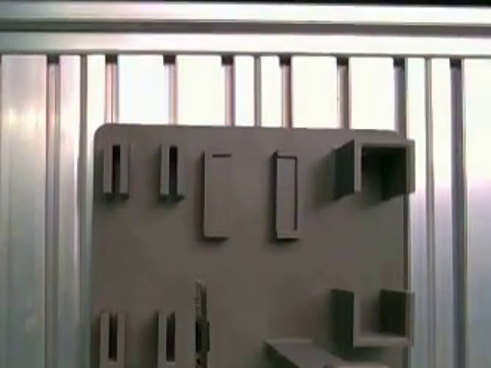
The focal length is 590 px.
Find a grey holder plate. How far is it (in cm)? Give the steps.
Position in the image: (281, 217)
Edge pixels: (92, 291), (411, 295)
Apparent size = √((411 - 92)² + (295 - 291)²) = 319 px
True size ≈ 20.1 cm
Depth = focal length × true size / apparent size = 590 × 20.1 / 319 = 37.2 cm
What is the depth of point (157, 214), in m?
0.391
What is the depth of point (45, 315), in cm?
39.3
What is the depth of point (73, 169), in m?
0.396
